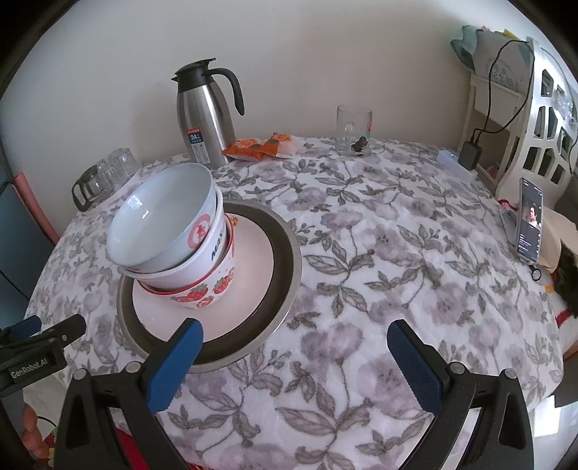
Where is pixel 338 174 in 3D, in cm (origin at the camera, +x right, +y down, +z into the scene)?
(9.2, -16.4, 42.5)

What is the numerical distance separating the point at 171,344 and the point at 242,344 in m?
0.108

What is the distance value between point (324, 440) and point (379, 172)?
1.520 feet

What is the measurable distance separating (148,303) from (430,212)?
45.0 cm

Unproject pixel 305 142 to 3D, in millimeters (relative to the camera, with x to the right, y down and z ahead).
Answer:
(32, -297, 535)

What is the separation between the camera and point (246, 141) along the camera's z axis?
18.83 inches

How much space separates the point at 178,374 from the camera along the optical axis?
0.243 feet

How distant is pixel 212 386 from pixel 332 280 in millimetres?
194

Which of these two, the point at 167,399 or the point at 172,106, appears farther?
the point at 172,106

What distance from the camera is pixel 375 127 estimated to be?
545 mm

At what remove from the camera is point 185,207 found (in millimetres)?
188

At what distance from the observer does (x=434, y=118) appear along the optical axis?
19.17 inches

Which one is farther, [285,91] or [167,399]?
[285,91]

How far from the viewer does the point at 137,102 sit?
450mm

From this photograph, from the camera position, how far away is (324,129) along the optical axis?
1.862 feet

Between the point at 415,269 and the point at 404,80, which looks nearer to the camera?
the point at 415,269

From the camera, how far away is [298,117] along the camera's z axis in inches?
21.44

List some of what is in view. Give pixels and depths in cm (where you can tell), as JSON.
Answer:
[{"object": "lettered white bowl", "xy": [213, 250], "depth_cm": 17.4}, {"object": "strawberry bowl", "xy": [202, 293], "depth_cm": 18.9}, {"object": "pale pink plate", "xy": [253, 268], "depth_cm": 23.3}, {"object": "glass mug", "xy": [352, 128]}, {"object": "metal plate", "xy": [285, 253], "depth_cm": 23.6}]
